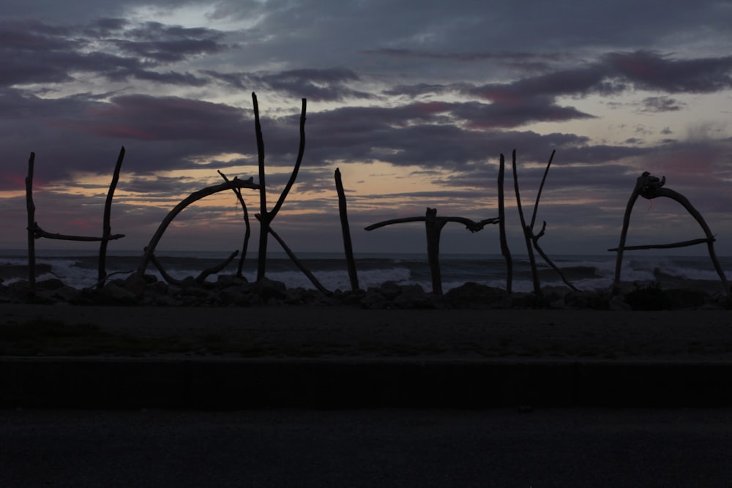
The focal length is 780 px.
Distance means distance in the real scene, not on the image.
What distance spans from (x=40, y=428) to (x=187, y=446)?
3.80ft

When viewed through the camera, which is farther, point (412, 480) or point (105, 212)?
point (105, 212)

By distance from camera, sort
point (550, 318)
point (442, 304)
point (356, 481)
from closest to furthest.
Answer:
1. point (356, 481)
2. point (550, 318)
3. point (442, 304)

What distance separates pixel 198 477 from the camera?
4.10m

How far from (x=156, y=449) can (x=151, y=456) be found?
0.17 m

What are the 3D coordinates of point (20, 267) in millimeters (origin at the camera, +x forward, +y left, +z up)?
(37344, 16613, -1127)

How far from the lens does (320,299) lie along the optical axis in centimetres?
1518

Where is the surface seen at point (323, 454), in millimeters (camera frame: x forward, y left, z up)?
(4527, 250, -1230)

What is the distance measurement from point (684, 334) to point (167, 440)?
7023 millimetres

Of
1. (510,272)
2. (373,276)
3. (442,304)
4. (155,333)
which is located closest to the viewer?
(155,333)

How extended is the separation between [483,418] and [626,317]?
7.15 m

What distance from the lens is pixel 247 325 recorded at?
10.4m

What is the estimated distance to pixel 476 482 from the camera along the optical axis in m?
4.04

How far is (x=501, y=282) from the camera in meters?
38.5

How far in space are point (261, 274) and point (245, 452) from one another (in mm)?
11587

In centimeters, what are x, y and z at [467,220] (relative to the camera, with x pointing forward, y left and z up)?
(1619, -212, 49)

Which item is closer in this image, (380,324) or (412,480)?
(412,480)

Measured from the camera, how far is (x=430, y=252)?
15.9m

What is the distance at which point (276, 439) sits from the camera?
4887 mm

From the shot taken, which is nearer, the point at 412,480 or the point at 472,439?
the point at 412,480

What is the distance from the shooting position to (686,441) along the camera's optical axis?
483 centimetres

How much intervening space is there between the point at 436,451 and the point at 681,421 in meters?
2.03

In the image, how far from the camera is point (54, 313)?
11.7 metres
